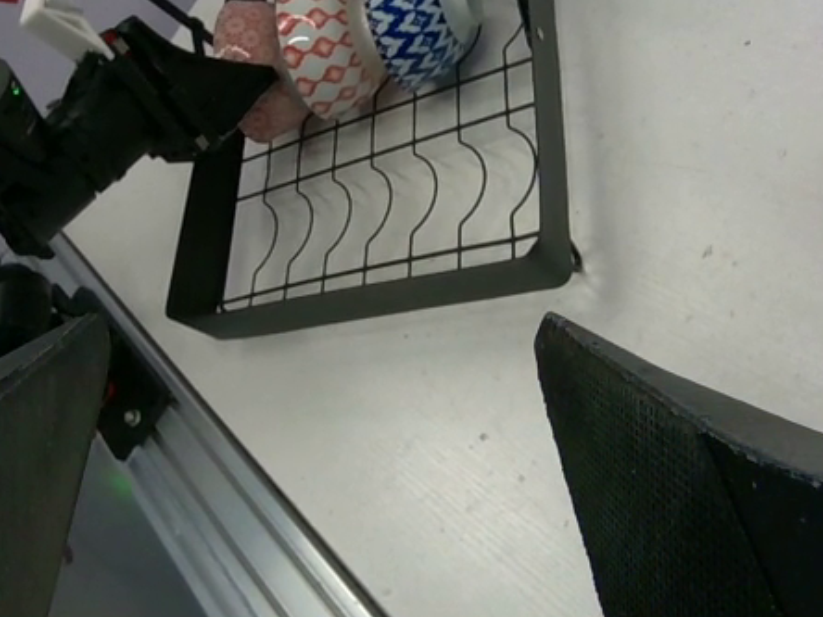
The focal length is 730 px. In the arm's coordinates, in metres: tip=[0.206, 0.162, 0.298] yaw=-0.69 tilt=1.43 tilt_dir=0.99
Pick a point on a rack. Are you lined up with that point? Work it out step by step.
Rack: at (423, 201)
Where the gripper would land, going straight down: (686, 482)
Gap right in the picture ≈ -0.125 m
Gap up in the picture ≈ 0.194 m
Picture right, in the arm's axes = (cos(yaw), sin(yaw)) = (cos(-0.69), sin(-0.69)) = (0.771, -0.637)
Picture up, in the arm's axes = (-sin(yaw), cos(yaw)) = (0.637, 0.771)
Move = gap right × picture right + gap up × picture up = -0.125 × (0.771, -0.637) + 0.194 × (0.637, 0.771) = (0.027, 0.229) m
Target = tip + move = (0.206, 0.162) + (0.027, 0.229) = (0.233, 0.391) m
Distance to move = √(0.027² + 0.229²) = 0.231 m
Lined up (within 0.02 m)? 0.231 ≥ 0.02, so no
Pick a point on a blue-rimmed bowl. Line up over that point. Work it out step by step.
Blue-rimmed bowl: at (423, 4)
Where the gripper would land, going straight down: (686, 482)
Gap right in the picture ≈ -0.069 m
Gap up in the picture ≈ 0.278 m
Picture right, in the arm's axes = (cos(yaw), sin(yaw)) = (cos(-0.69), sin(-0.69)) = (0.771, -0.637)
Picture up, in the arm's axes = (-sin(yaw), cos(yaw)) = (0.637, 0.771)
Move = gap right × picture right + gap up × picture up = -0.069 × (0.771, -0.637) + 0.278 × (0.637, 0.771) = (0.124, 0.258) m
Target = tip + move = (0.206, 0.162) + (0.124, 0.258) = (0.330, 0.420) m
Distance to move = √(0.124² + 0.258²) = 0.286 m
Already lined up (within 0.02 m)? 0.286 ≥ 0.02, so no
